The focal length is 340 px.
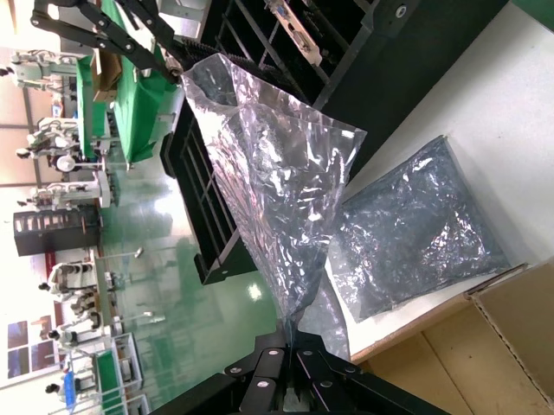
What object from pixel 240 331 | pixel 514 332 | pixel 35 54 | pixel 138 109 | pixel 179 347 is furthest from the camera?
pixel 35 54

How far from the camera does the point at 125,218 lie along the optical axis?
5.722 meters

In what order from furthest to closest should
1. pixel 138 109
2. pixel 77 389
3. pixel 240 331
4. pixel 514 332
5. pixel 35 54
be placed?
pixel 77 389 > pixel 35 54 > pixel 240 331 > pixel 138 109 > pixel 514 332

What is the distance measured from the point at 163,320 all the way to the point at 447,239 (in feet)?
15.475

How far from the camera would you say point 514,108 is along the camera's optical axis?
327mm

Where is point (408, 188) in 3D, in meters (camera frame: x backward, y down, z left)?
(-0.423, -0.022, -0.166)

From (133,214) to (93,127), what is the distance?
1.468m

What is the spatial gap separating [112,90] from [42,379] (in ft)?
19.338

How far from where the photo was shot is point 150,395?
216.00 inches

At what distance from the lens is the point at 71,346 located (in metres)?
5.650

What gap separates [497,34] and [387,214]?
0.749 ft

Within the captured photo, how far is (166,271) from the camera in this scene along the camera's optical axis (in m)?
4.214

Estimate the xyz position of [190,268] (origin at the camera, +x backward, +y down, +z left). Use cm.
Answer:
(-355.8, 65.7, 87.7)

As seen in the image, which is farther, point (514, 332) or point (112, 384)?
point (112, 384)

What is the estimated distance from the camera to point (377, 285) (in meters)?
0.469

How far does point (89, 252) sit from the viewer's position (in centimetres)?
677.5

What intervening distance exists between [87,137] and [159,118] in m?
3.313

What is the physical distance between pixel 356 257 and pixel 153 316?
498.7 cm

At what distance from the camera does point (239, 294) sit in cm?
273.8

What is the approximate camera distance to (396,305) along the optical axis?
450 mm

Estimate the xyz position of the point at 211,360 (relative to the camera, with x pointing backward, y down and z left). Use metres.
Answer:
(-3.287, 1.511, 0.613)

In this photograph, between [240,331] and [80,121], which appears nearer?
[240,331]

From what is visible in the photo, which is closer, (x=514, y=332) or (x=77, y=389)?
(x=514, y=332)
